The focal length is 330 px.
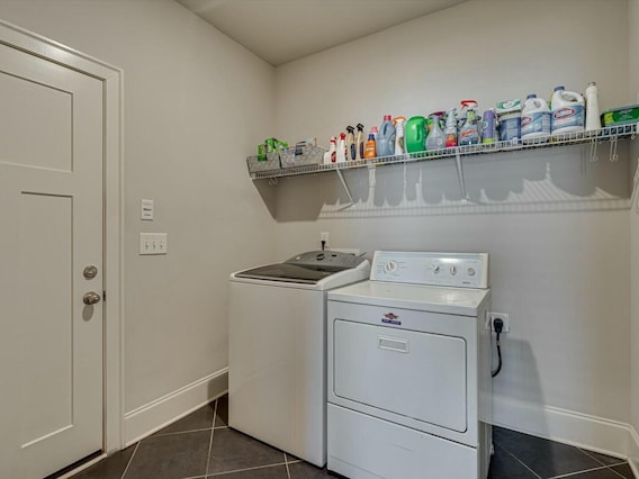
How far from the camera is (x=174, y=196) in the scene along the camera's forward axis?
6.95 ft

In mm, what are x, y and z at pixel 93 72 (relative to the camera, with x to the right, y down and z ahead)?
(-1140, -845, 1697)

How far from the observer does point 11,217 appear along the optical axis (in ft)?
4.78

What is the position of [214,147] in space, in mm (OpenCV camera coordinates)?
(-751, -656, 2391)

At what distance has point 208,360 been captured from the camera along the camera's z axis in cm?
236

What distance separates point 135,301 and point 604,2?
2994 millimetres

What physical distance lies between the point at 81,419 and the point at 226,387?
974 mm

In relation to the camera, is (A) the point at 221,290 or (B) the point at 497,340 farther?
(A) the point at 221,290

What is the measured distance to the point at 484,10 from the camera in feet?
6.68

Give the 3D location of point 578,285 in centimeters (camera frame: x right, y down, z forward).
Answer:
(141, 25, 180)

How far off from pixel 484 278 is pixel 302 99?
6.62 feet

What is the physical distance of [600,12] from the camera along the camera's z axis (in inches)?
68.1

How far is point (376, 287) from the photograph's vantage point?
1831 millimetres

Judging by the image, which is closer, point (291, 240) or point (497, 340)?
point (497, 340)

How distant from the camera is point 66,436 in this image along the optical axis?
1.63m

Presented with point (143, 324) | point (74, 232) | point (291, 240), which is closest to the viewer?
point (74, 232)

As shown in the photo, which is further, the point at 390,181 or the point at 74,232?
the point at 390,181

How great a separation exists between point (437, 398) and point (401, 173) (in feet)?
4.88

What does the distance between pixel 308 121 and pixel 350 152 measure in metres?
0.68

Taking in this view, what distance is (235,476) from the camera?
160 cm

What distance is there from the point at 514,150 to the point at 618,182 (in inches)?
20.4

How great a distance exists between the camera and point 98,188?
68.3 inches

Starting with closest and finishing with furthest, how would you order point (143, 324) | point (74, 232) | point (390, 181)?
point (74, 232) < point (143, 324) < point (390, 181)
